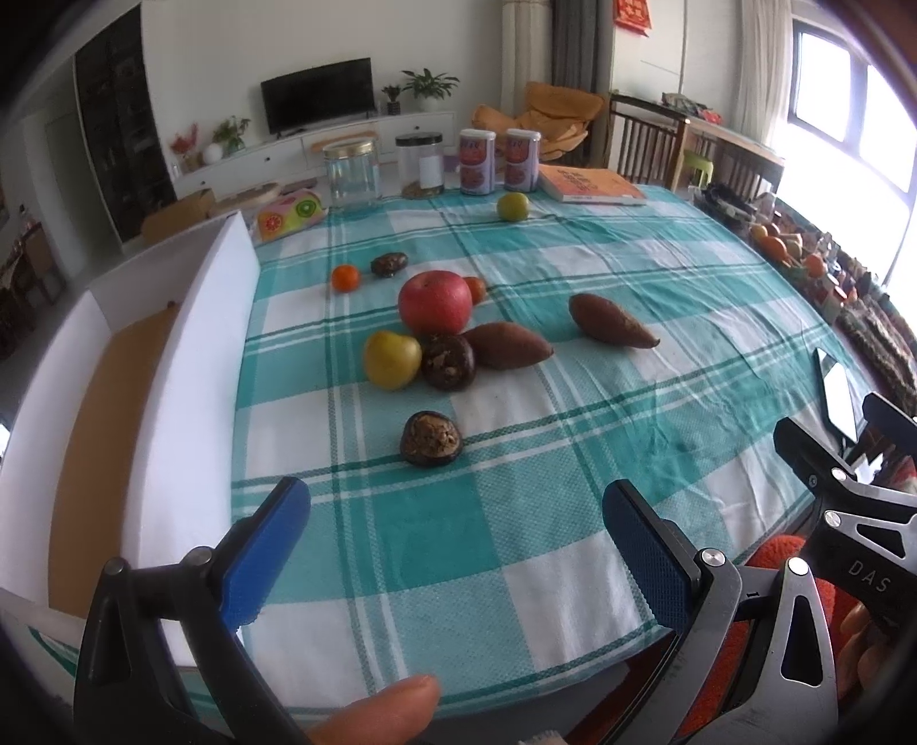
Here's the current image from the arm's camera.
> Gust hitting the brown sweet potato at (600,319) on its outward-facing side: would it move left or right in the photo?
Left.
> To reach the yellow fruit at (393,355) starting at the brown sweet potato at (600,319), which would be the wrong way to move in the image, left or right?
Right.
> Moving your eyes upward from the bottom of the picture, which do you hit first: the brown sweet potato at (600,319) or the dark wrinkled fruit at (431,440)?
The dark wrinkled fruit.
